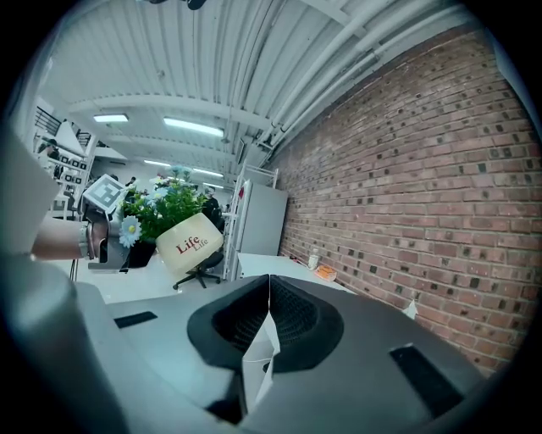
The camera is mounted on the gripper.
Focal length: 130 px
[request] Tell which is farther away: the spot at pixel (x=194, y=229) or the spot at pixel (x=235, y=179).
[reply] the spot at pixel (x=235, y=179)
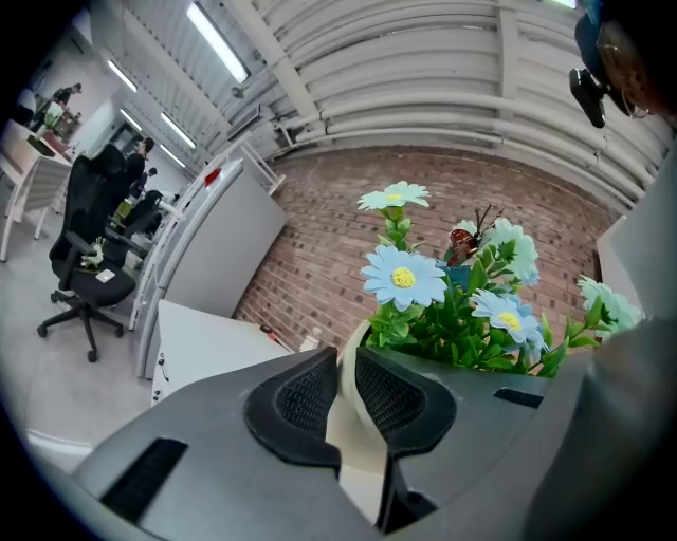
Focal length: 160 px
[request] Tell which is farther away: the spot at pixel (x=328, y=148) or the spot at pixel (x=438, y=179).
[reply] the spot at pixel (x=328, y=148)
